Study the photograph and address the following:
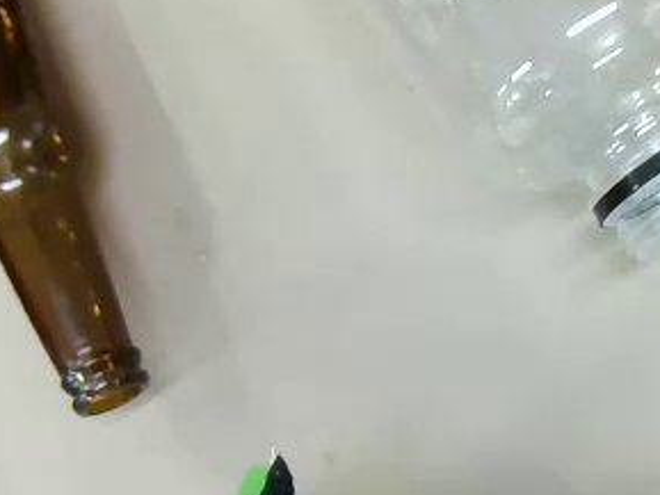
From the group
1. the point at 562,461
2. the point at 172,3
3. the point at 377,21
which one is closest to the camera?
the point at 562,461

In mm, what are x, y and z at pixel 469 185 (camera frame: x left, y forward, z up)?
(-42, 250, 19)

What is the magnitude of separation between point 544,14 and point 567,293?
0.084 m

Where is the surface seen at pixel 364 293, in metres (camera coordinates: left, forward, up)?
(-0.010, 0.255, -0.014)

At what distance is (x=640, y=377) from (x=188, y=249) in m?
0.151

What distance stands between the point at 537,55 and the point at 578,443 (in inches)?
4.43

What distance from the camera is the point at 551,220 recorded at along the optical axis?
0.240 meters

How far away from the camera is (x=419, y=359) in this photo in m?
0.247

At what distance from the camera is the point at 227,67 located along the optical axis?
28.2cm

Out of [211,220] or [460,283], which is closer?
[460,283]

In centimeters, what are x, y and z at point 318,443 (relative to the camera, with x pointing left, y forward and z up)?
(0.4, 25.4, -6.1)

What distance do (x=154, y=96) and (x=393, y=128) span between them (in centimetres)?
9.0

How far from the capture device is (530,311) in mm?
239

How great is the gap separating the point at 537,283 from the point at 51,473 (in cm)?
18.4

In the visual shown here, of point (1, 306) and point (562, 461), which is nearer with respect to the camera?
point (562, 461)

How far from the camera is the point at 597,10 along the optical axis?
189mm

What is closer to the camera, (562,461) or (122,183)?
(562,461)

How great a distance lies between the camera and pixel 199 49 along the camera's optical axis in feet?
0.940

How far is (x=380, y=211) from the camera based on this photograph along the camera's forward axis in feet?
0.845

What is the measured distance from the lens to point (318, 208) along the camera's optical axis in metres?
0.264

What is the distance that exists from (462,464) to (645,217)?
93 millimetres

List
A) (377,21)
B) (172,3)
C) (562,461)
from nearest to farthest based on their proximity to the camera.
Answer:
(562,461), (377,21), (172,3)

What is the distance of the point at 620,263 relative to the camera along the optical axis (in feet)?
0.762
